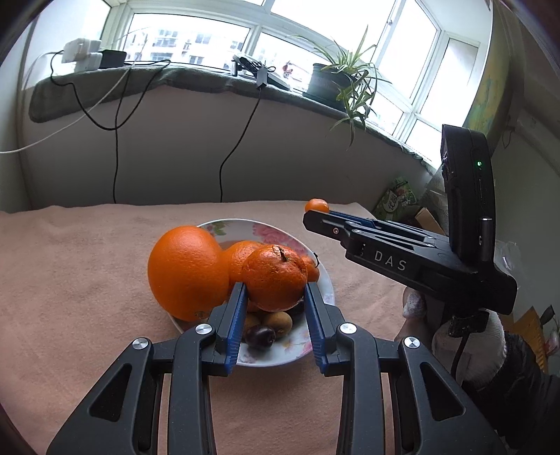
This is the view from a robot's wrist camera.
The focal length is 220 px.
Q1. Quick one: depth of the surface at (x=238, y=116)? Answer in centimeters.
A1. 38.3

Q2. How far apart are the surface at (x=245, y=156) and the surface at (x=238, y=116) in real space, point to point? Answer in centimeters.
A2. 9.6

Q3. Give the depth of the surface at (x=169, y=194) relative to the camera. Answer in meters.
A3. 0.421

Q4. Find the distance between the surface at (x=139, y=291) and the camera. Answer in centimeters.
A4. 18.2

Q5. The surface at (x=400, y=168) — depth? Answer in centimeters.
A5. 75.4

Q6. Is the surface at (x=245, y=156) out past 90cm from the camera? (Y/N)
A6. N

